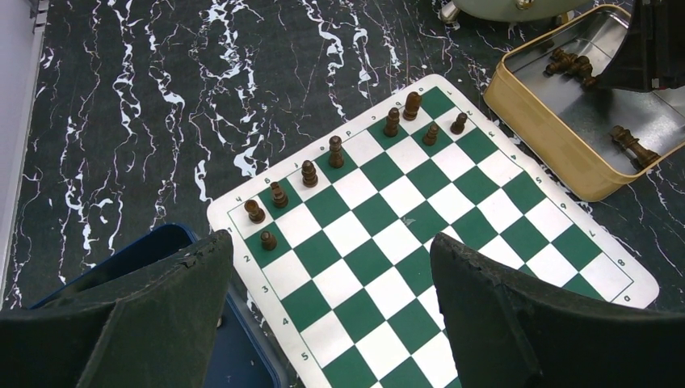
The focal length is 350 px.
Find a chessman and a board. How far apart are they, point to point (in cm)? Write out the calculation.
Chessman: pixel (624, 139), depth ~ 38.6 cm
Board: pixel (341, 288), depth ~ 34.1 cm
Offset in the image plane ~ 35.3 cm
Depth offset = 38.6 - 34.1 = 4.5 cm
Distance = sqrt(offset in the image plane**2 + depth offset**2) = sqrt(35.3**2 + 4.5**2) = 35.6 cm
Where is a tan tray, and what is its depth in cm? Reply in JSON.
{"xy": [531, 94], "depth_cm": 36.1}
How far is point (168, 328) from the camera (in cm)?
9.2
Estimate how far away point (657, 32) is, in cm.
32.0
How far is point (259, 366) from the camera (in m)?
0.32
